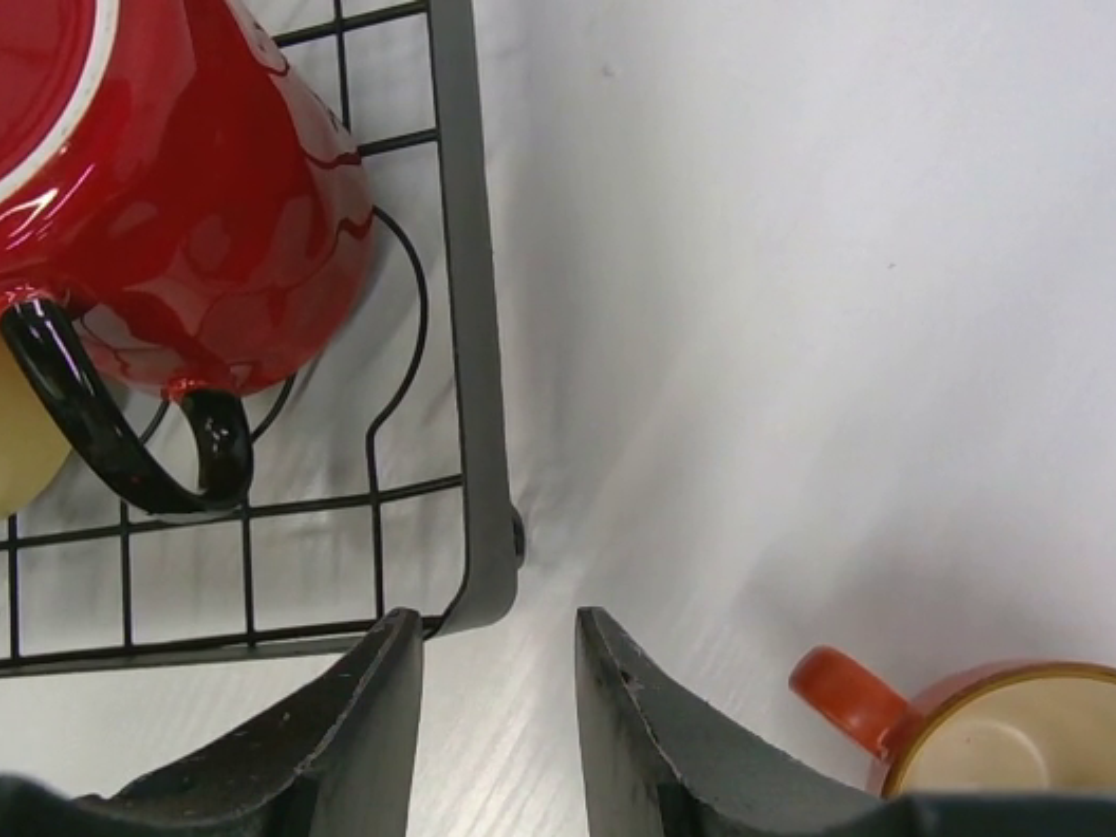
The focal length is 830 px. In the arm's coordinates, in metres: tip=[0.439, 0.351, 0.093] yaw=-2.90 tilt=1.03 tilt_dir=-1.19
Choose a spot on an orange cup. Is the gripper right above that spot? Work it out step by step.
Orange cup: at (1026, 738)
Going straight down, the gripper lands at: (558, 627)
Gap right in the image: about 0.109 m
Gap up in the image: about -0.025 m
Image right, in the arm's axes = (cos(yaw), sin(yaw)) = (cos(-2.90), sin(-2.90)) = (-0.971, -0.239)
Image up, in the arm's axes = (-sin(yaw), cos(yaw)) = (0.239, -0.971)
Move = gap right * image right + gap up * image up = 0.109 * (-0.971, -0.239) + (-0.025) * (0.239, -0.971) = (-0.112, -0.002) m
Target = tip + move = (0.439, 0.351) + (-0.112, -0.002) = (0.327, 0.349) m
Length of the move = sqrt((-0.112)^2 + (-0.002)^2) = 0.112 m
Lined up (within 0.02 m)? 0.112 >= 0.02, so no
